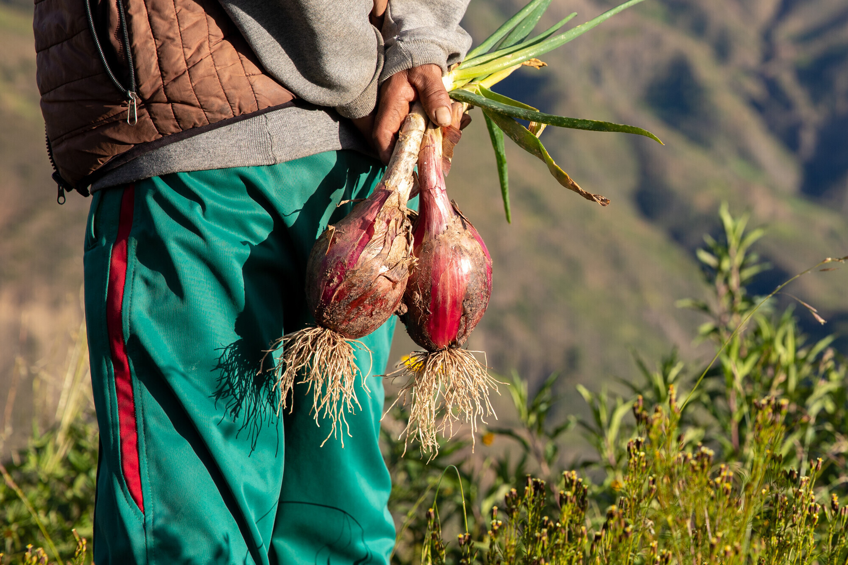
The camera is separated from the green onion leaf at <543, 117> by 1069 mm.
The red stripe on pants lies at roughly 907 mm from the camera.
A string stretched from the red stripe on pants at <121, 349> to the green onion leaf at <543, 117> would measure 562 mm.
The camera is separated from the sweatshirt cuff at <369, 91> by 1008 mm.
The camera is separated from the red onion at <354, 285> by 927 mm.
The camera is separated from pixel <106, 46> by 896 mm.
